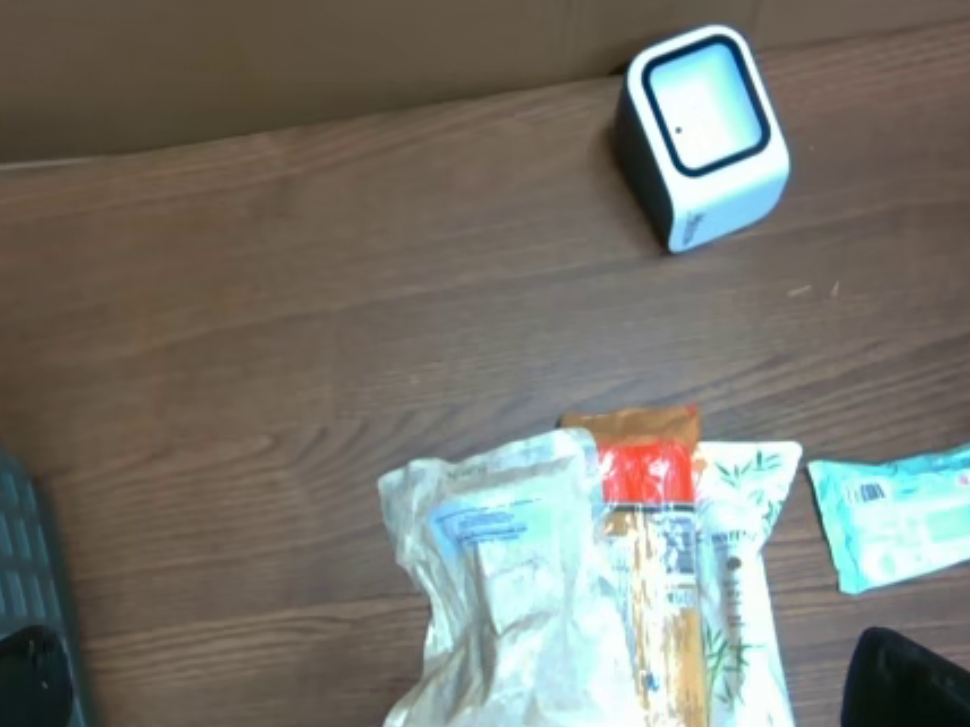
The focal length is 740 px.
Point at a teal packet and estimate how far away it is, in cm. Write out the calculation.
Pixel: (932, 510)
Edges: (922, 455), (945, 564)
Apparent size = sqrt((945 - 922)**2 + (564 - 455)**2) = 111 px
Real size ~ 7.2 cm
Depth = focal length * real size / apparent size = 740 * 7.2 / 111 = 48.0 cm
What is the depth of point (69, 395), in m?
0.55
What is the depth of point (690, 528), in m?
0.46
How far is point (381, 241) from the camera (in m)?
0.56
